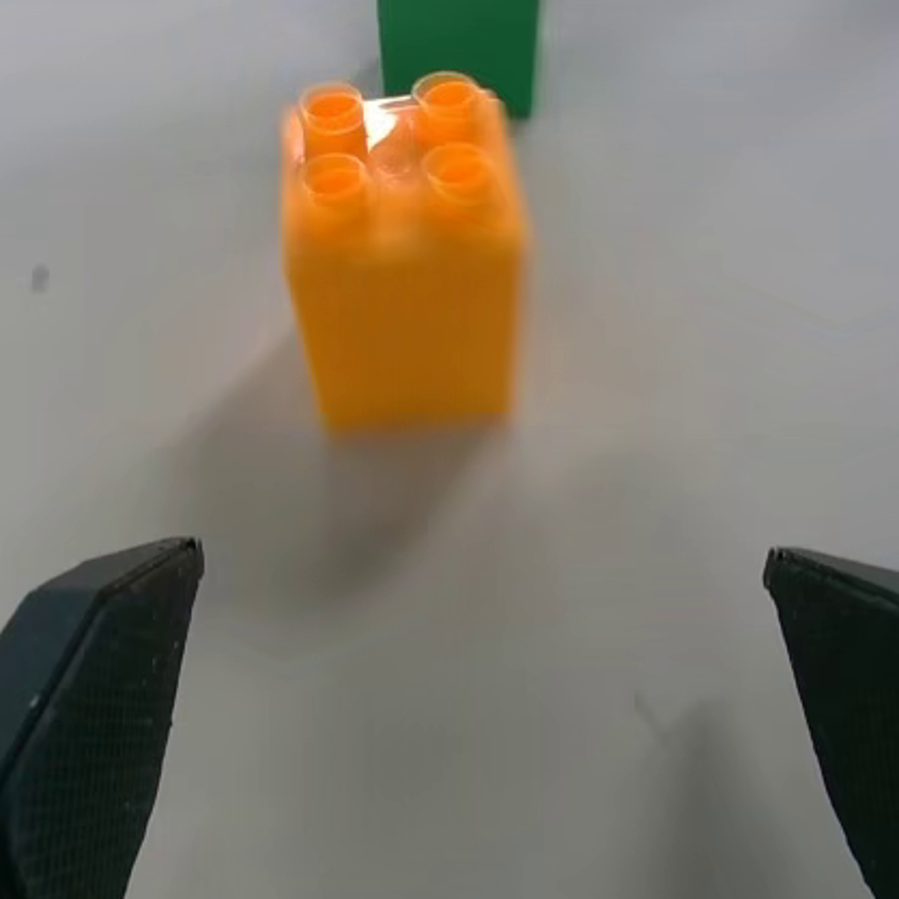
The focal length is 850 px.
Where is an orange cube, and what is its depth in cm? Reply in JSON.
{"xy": [401, 198], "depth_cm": 12.1}
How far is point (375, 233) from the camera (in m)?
0.118
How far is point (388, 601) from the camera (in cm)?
12.5
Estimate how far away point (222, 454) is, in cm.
14.4
